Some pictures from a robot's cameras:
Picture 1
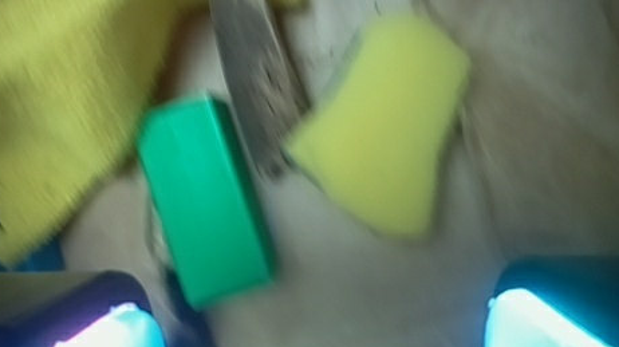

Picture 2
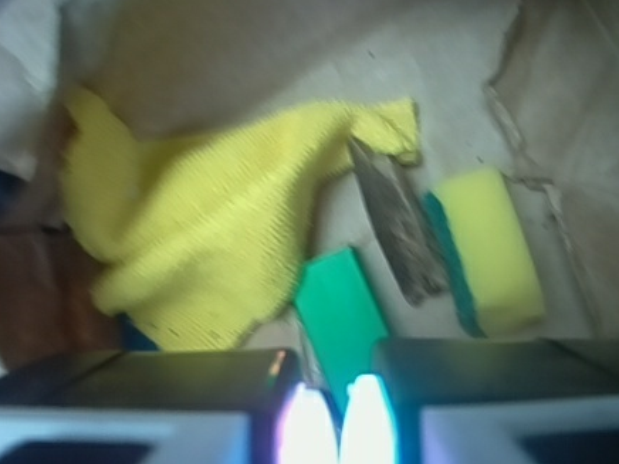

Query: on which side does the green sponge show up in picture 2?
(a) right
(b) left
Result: a
